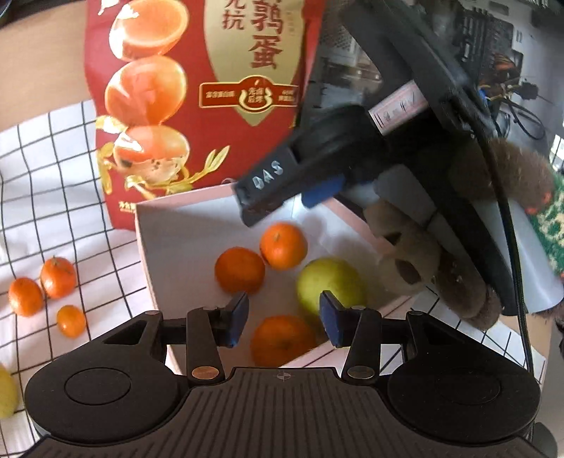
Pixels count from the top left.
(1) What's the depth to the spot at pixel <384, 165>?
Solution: 12.2 centimetres
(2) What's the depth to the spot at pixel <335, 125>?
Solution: 10.8 centimetres
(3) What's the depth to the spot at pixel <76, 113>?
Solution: 22.3 centimetres
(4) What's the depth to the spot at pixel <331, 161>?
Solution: 11.4 centimetres
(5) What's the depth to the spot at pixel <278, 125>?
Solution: 28.4 centimetres
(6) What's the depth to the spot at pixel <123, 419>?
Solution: 3.9 centimetres
